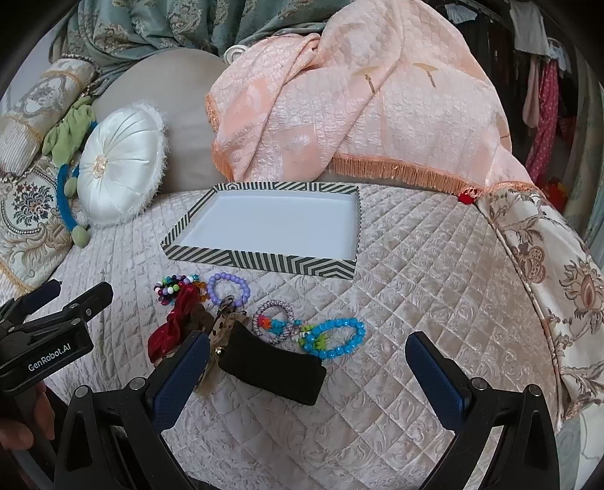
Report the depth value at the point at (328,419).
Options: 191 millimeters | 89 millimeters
191 millimeters
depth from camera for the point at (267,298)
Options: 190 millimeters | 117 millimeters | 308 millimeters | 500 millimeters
308 millimeters
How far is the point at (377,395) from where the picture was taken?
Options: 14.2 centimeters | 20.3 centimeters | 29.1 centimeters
20.3 centimeters
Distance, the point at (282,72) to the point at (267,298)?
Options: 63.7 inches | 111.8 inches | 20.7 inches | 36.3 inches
20.7 inches
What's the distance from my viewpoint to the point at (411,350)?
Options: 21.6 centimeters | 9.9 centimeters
9.9 centimeters
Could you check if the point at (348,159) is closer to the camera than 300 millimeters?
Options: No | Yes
No
